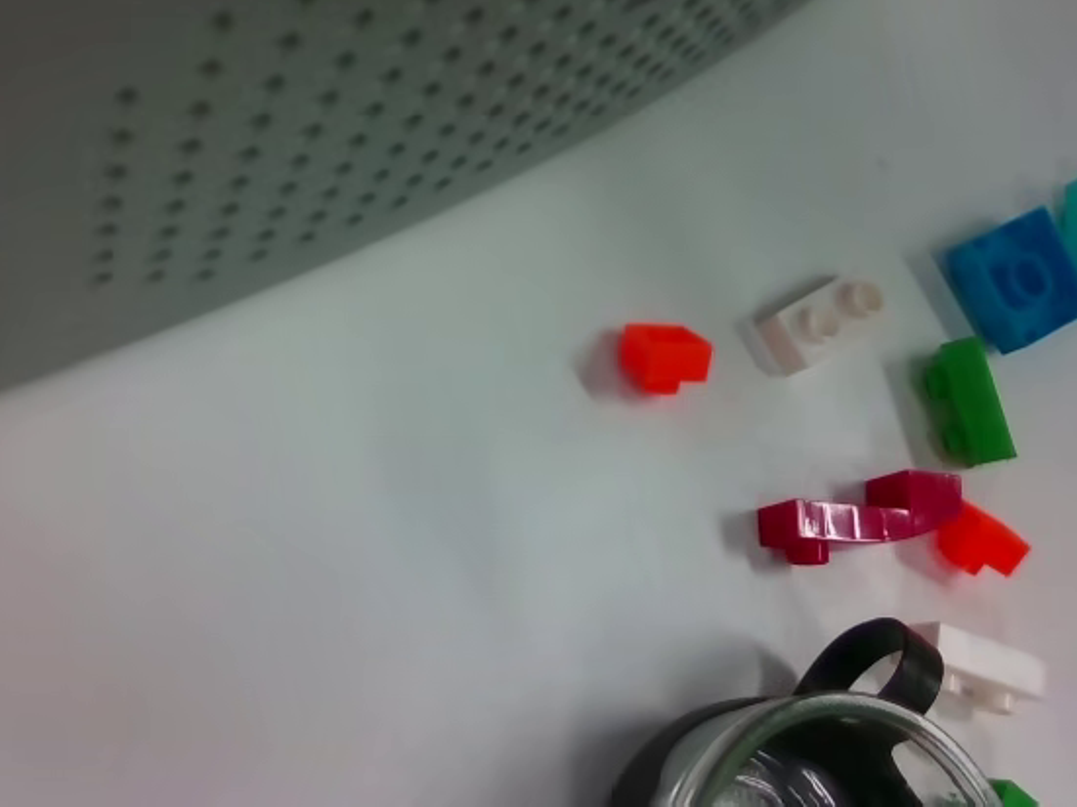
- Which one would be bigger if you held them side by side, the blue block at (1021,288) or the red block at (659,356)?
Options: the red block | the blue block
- the blue block
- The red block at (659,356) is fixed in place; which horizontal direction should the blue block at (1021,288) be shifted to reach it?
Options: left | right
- left
